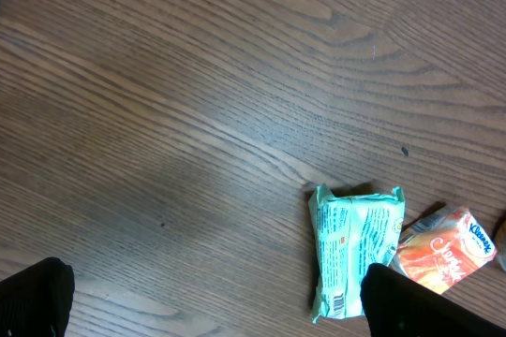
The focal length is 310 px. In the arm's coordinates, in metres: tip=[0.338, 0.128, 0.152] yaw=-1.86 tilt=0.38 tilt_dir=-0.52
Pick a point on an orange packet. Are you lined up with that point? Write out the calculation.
Orange packet: pixel (445, 248)
Where the gripper would land: (195, 193)
Gap right in the image ≈ 0.205 m
Gap up in the image ≈ -0.043 m
Image right, in the arm's axes = (cos(yaw), sin(yaw)) = (cos(-1.86), sin(-1.86)) = (-0.285, -0.958)
Image up, in the arm's axes = (-sin(yaw), cos(yaw)) = (0.958, -0.285)
Move = gap right × image right + gap up × image up = 0.205 × (-0.285, -0.958) + (-0.043) × (0.958, -0.285) = (-0.100, -0.184) m
New position = tip + move = (0.338, 0.128) + (-0.100, -0.184) = (0.238, -0.056) m
Length of the move = √((-0.100)² + (-0.184)²) = 0.209 m
Lined up (within 0.02 m)? 0.209 ≥ 0.02, so no
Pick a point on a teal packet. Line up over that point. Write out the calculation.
Teal packet: pixel (358, 220)
Where the gripper would land: (195, 193)
Gap right in the image ≈ 0.126 m
Gap up in the image ≈ -0.018 m
Image right, in the arm's axes = (cos(yaw), sin(yaw)) = (cos(-1.86), sin(-1.86)) = (-0.285, -0.958)
Image up, in the arm's axes = (-sin(yaw), cos(yaw)) = (0.958, -0.285)
Move = gap right × image right + gap up × image up = 0.126 × (-0.285, -0.958) + (-0.018) × (0.958, -0.285) = (-0.053, -0.116) m
New position = tip + move = (0.338, 0.128) + (-0.053, -0.116) = (0.285, 0.012) m
Length of the move = √((-0.053)² + (-0.116)²) = 0.128 m
Lined up to begin with (within 0.02 m)? 0.128 ≥ 0.02, so no
